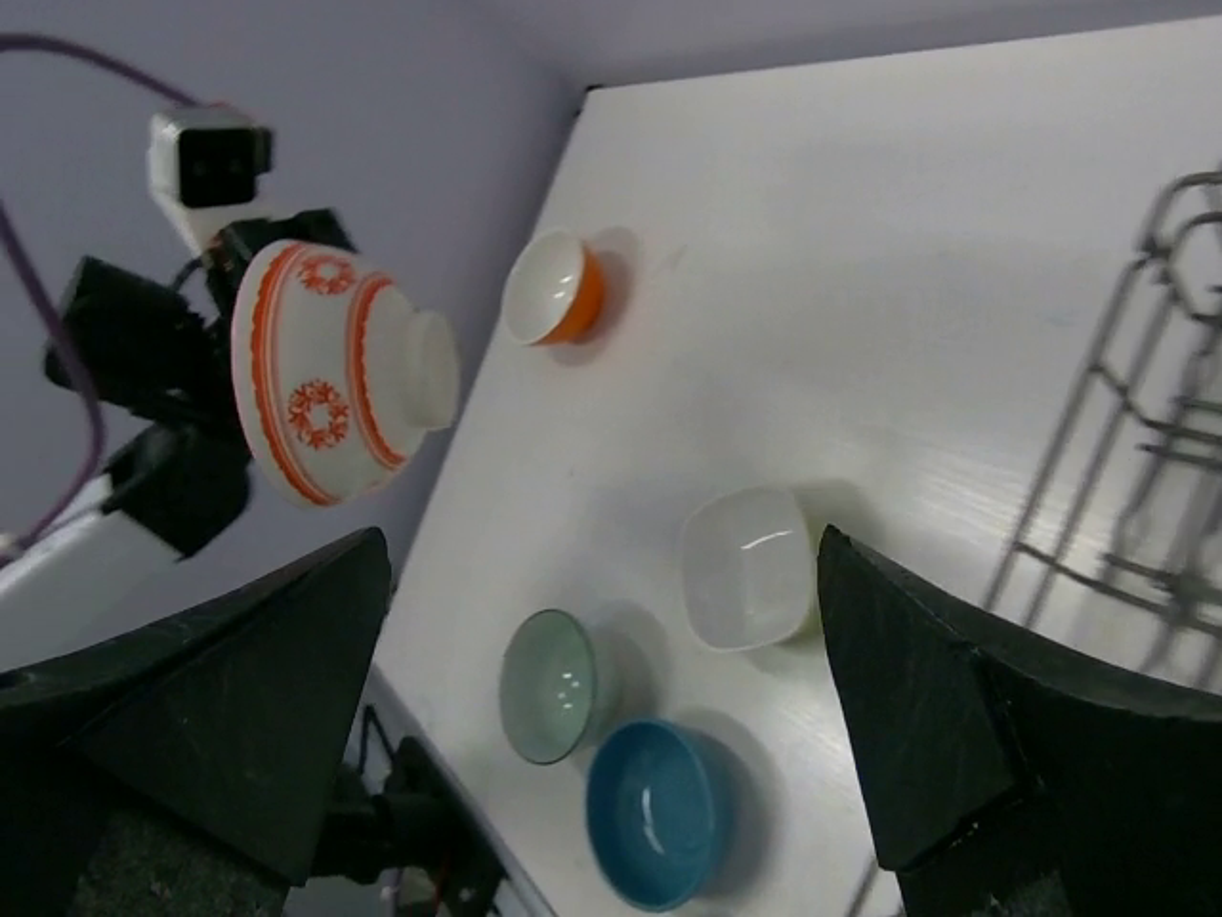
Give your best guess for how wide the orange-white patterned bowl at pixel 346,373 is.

About 3.5 inches

